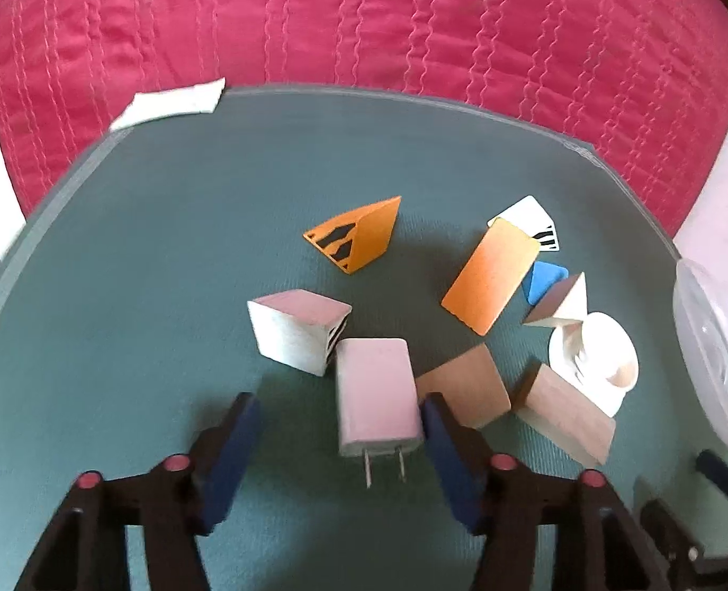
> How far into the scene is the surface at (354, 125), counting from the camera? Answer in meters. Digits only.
0.309
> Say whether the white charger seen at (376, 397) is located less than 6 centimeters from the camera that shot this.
No.
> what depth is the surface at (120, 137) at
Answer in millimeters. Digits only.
274
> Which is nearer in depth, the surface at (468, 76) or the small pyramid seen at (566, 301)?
small pyramid seen at (566, 301)
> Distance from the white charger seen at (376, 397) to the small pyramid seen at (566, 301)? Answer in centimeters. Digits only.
11.1
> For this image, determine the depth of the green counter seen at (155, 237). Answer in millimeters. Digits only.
179
